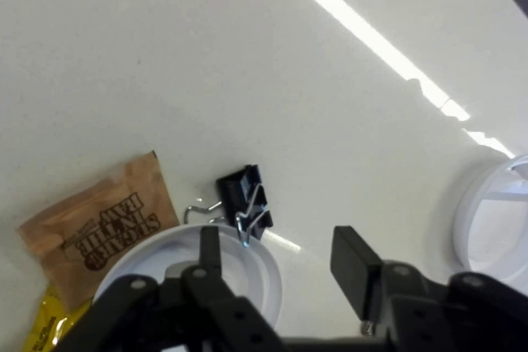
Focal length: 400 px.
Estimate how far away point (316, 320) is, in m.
0.227
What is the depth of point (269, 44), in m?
0.178
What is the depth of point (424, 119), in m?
0.221
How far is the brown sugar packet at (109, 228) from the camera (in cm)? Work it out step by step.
Physical size ≈ 5.8 cm
Opposite edges: (43, 269), (168, 193)
Size in pixels = √((168 - 43)² + (269 - 193)²) = 146 px
Depth = focal length · physical size / size in pixels = 400 · 5.8 / 146 = 15.9 cm
